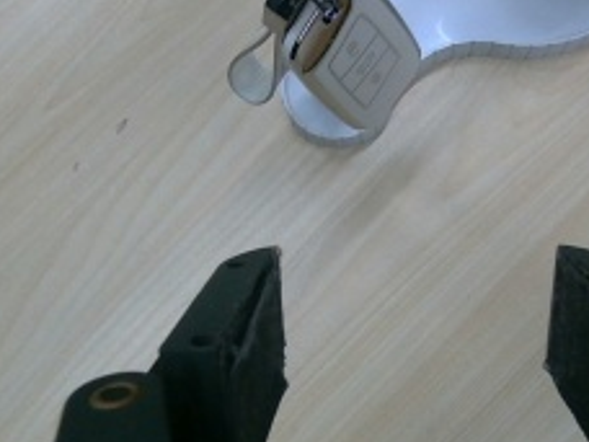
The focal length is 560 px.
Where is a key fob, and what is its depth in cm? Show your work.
Position in the image: (352, 50)
Edge pixels: (321, 99), (386, 0)
Size in pixels = sqrt((386 - 321)^2 + (99 - 0)^2) = 118 px
Actual size: about 4.2 cm
Depth = focal length * actual size / size in pixels = 560 * 4.2 / 118 = 19.9 cm
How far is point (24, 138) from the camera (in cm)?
30.5
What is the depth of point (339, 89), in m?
0.205
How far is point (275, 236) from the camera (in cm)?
29.6
